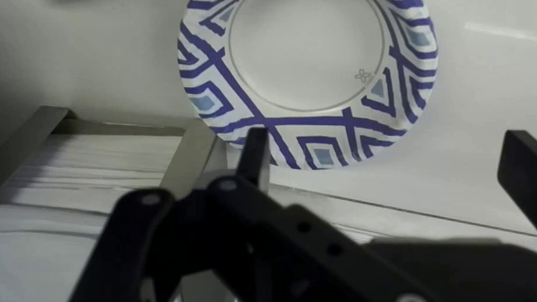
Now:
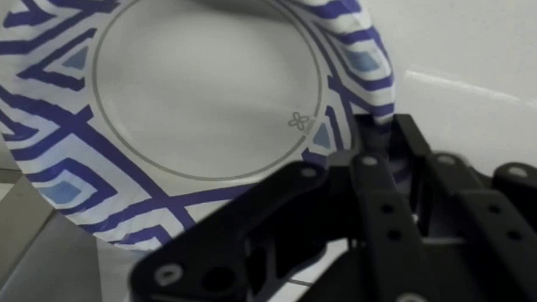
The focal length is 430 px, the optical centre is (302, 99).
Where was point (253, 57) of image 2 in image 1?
[333, 44]
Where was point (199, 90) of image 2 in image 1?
[297, 68]
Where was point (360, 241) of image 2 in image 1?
on the gripper
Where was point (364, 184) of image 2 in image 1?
on the gripper
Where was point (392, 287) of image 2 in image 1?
on the gripper
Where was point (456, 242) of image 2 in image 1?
on the gripper
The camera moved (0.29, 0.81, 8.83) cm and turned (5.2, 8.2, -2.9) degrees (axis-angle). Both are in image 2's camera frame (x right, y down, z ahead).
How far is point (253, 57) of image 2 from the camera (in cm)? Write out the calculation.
Match in image 1: (333, 44)
Lens distortion: small
Corrected for the turn = (333, 44) rotated by (-5.2, -8.2, 2.9) degrees = (273, 83)
Shift in y = 83 - 57 = 26 px
Pixels from centre = 83 - 99 = -16 px
Depth = (focal length * move down - pixels from centre * move ahead) / shift = (430 * 0.81 - (-16) * 8.83) / 26 = (348.3 - (-141.28)) / 26 = 489.58 / 26 = 18.8 cm
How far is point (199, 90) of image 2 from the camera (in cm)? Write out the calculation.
Match in image 1: (297, 68)
Lens distortion: small
Corrected for the turn = (297, 68) rotated by (-5.2, -8.2, 2.9) degrees = (236, 105)
Shift in x = 236 - 199 = 37 px
Pixels from centre = 236 - 302 = -66 px
Depth = (focal length * move right - pixels from centre * move ahead) / shift = (430 * 0.29 - (-66) * 8.83) / 37 = (124.7 - (-582.78)) / 37 = 707.48 / 37 = 19.1 cm
